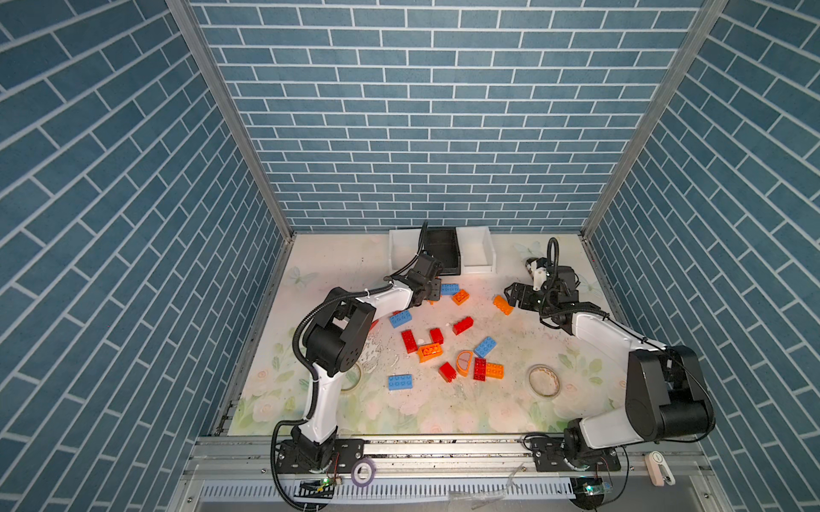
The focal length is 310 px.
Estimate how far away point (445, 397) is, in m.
0.843
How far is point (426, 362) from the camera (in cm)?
90.5
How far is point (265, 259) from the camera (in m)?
1.115
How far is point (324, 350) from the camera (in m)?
0.546
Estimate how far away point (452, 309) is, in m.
1.026
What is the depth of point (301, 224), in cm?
124.5
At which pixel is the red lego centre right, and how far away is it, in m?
(464, 325), 0.963 m
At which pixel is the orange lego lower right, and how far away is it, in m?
(496, 370), 0.870 m
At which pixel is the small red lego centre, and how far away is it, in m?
(435, 335), 0.934 m
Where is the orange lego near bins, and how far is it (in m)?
(460, 298), 1.030 m
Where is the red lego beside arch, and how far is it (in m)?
(479, 373), 0.869 m
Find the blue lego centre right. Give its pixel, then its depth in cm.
(488, 343), 92.8 cm
